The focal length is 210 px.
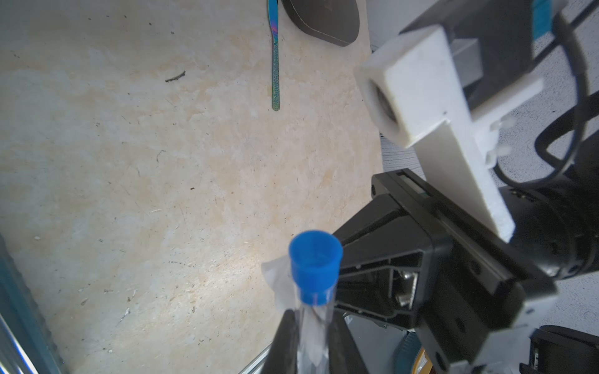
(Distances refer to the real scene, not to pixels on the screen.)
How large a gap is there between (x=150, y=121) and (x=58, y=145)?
0.084 meters

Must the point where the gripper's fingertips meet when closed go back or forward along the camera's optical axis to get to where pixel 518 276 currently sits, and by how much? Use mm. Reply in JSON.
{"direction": "back", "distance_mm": 19}

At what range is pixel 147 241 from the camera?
0.871 feet

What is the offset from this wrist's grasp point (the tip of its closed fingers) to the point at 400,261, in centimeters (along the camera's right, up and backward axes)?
(4.4, 2.3, -0.2)

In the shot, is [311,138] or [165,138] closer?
[165,138]

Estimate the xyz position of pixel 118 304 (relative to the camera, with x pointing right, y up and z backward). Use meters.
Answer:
(-0.226, -0.118, -0.250)

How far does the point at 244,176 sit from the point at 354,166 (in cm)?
31.1

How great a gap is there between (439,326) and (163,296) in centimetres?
31.9

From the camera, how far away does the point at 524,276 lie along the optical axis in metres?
0.075

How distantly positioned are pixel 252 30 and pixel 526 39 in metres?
0.383

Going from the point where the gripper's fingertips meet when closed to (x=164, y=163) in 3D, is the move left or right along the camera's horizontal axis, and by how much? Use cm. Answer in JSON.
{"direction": "left", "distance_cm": 18.5}

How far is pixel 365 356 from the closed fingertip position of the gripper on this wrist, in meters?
0.699

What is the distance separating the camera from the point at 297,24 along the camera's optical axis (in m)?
0.394

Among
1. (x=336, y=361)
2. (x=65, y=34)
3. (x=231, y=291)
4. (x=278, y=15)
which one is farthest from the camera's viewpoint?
(x=278, y=15)

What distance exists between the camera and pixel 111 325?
247 millimetres

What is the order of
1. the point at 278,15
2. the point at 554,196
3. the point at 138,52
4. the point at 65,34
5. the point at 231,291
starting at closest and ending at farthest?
1. the point at 554,196
2. the point at 65,34
3. the point at 138,52
4. the point at 231,291
5. the point at 278,15

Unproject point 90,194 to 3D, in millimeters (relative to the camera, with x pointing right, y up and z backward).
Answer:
(-237, 4, -229)

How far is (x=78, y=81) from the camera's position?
0.717ft

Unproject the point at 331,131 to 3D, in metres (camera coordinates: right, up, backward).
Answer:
(0.058, 0.145, -0.484)

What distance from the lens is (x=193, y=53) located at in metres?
0.287

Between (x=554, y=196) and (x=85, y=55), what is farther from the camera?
(x=85, y=55)

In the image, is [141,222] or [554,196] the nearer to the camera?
[554,196]

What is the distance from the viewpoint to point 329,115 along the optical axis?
0.475 m

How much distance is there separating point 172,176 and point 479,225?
318 millimetres

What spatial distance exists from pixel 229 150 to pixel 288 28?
0.249m

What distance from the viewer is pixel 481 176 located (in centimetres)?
7.4

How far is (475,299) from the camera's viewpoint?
3.34 inches
